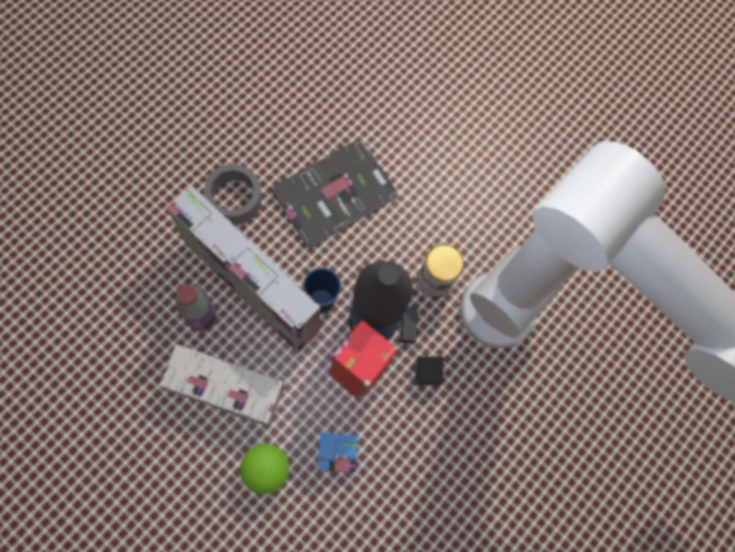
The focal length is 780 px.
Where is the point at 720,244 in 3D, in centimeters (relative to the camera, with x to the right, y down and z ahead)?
(67.1, -6.0, 147.5)

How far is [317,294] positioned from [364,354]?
25.9 centimetres

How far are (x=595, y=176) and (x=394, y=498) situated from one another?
69.5 centimetres

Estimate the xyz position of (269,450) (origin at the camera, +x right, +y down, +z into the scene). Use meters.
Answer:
(-0.156, 0.278, 1.261)

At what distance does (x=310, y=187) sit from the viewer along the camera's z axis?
4.705 ft

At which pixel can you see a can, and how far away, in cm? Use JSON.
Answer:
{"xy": [439, 271], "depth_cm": 129.7}

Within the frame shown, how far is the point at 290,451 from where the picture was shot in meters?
1.32

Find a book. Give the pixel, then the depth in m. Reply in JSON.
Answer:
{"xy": [334, 193], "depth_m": 1.434}

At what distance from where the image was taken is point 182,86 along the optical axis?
1.49 meters

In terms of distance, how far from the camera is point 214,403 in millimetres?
1268

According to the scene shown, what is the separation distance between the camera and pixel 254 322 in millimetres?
1378

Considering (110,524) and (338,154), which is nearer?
(110,524)

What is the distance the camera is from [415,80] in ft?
5.01

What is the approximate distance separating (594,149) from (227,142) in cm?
78.8

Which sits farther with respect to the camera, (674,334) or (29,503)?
(674,334)

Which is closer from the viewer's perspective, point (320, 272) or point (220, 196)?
point (320, 272)

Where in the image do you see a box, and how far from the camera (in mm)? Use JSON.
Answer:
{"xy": [337, 453], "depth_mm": 1296}

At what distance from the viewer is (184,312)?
124.7 centimetres

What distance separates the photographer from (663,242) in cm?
88.8

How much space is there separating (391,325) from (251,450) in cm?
30.4
